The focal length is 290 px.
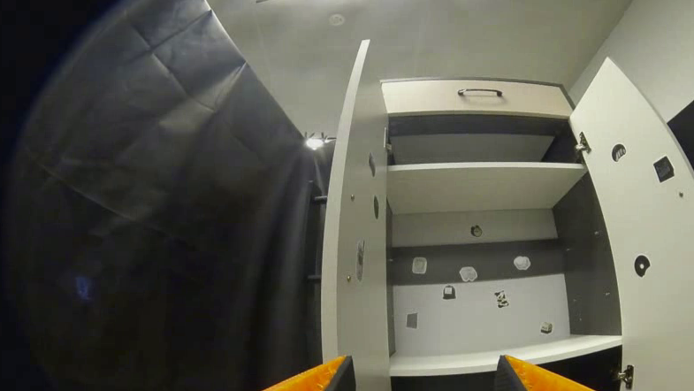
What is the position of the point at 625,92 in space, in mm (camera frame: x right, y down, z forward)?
(440, -235, 273)

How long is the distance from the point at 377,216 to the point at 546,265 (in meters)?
0.54

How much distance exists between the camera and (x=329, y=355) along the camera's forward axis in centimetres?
20.3

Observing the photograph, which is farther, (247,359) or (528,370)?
(247,359)

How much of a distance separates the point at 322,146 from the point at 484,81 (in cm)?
93.2

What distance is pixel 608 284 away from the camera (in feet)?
1.13

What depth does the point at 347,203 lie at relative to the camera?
29.3 centimetres

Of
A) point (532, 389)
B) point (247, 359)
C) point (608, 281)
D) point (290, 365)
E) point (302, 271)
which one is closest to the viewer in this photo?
point (532, 389)

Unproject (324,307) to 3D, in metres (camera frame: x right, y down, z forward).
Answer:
(-0.024, 0.106, 0.225)

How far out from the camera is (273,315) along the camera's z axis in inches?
32.95

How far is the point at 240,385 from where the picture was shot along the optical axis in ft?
1.83

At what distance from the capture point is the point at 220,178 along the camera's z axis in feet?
2.38

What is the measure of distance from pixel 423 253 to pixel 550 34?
5.716 ft

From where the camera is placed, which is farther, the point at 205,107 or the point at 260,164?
the point at 260,164

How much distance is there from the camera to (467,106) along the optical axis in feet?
1.98

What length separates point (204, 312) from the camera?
0.56 m

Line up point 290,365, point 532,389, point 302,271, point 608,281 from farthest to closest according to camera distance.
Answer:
point 302,271, point 290,365, point 608,281, point 532,389

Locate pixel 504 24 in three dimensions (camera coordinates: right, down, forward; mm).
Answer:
(809, -1232, 1216)

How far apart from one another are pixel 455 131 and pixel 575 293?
0.57m

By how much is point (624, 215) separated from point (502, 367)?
0.45 meters

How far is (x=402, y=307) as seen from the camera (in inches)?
26.11

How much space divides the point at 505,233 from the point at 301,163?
0.92 m
